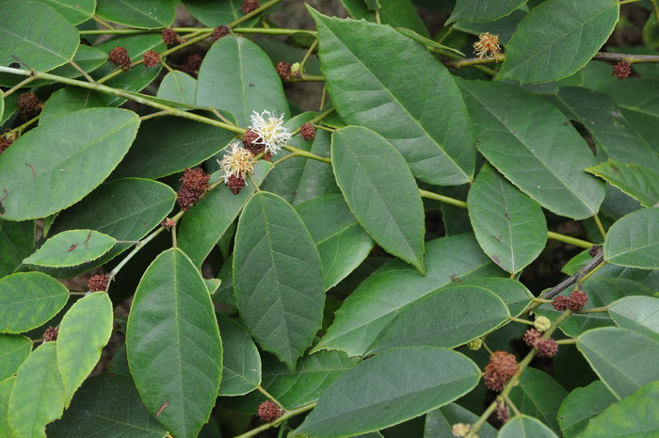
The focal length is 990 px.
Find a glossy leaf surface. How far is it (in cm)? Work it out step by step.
Position in the image: (273, 282)
Edge pixels: (262, 191), (292, 366)
Apparent size = sqrt((292 - 262)**2 + (366 - 191)**2) = 178 px
Actual size ~ 6.7 cm
Distance from the camera = focal length * actual size / apparent size = 990 * 6.7 / 178 = 37.3 cm
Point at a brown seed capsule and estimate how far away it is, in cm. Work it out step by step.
Position in the image: (500, 370)
Edge pixels: (490, 388), (509, 353)
Apparent size = sqrt((509 - 490)**2 + (388 - 353)**2) = 40 px
Actual size ~ 1.4 cm
Distance from the camera = focal length * actual size / apparent size = 990 * 1.4 / 40 = 34.6 cm
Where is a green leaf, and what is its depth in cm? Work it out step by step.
Position in the image: (402, 291)
Edge pixels: (313, 348), (477, 246)
Apparent size = sqrt((477 - 313)**2 + (348 - 246)**2) = 193 px
Actual size ~ 7.6 cm
Distance from the camera = focal length * actual size / apparent size = 990 * 7.6 / 193 = 39.0 cm
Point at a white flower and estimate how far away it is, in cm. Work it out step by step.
Position in the image: (269, 131)
Edge pixels: (254, 111), (281, 146)
Apparent size = sqrt((281 - 254)**2 + (146 - 111)**2) = 44 px
Actual size ~ 1.7 cm
Distance from the camera = focal length * actual size / apparent size = 990 * 1.7 / 44 = 38.2 cm
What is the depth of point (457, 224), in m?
0.460
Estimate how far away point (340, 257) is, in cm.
38.9
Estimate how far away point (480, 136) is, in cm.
41.3
